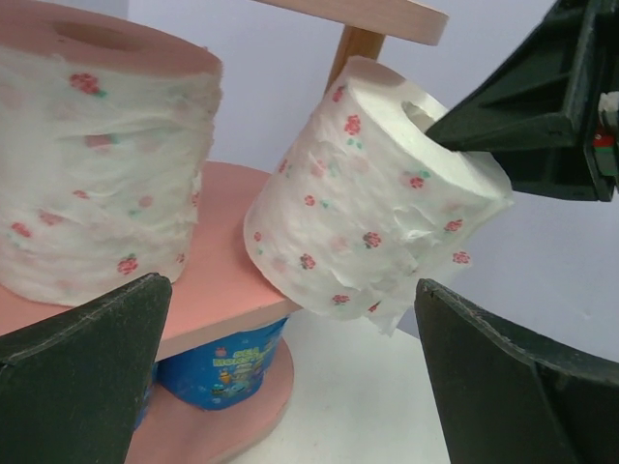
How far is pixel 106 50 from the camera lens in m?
0.16

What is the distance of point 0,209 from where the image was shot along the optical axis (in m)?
0.17

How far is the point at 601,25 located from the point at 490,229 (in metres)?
0.36

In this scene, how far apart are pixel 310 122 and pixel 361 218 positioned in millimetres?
58

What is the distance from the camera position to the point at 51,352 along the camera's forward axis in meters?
0.08

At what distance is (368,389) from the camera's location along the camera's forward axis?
0.46 m

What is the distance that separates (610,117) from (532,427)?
155 millimetres

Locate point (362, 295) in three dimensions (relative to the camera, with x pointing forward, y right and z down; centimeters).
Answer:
(23.6, 3.0, 3.6)

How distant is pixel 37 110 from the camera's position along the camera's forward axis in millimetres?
145

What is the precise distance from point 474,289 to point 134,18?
0.60 meters

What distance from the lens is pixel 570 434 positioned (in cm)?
6.3

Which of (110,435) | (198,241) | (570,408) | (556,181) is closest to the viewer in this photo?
(570,408)

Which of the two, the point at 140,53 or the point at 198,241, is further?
the point at 198,241

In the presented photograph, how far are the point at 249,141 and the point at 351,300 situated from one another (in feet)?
1.31

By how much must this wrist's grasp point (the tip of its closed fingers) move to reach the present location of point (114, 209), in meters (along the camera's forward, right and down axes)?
(0.027, -0.076, -0.028)

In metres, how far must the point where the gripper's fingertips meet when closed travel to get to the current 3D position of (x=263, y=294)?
0.10

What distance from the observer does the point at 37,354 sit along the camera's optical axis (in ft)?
0.25

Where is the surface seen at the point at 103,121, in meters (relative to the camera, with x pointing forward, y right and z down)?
(0.153, -0.076, -0.041)

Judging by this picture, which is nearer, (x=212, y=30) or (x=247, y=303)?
(x=247, y=303)

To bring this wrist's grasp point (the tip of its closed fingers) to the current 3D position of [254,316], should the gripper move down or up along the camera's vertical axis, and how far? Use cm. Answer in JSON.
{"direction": "down", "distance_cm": 2.9}

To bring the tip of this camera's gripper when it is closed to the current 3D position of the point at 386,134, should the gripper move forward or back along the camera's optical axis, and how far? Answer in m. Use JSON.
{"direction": "forward", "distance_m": 0.035}

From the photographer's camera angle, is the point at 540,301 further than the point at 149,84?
Yes

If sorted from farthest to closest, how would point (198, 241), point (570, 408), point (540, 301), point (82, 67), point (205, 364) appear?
point (540, 301), point (205, 364), point (198, 241), point (82, 67), point (570, 408)

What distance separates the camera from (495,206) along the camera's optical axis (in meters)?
0.20

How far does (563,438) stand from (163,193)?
169mm

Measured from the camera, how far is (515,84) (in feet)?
0.68

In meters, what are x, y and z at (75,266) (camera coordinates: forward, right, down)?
(0.184, -0.104, 0.015)
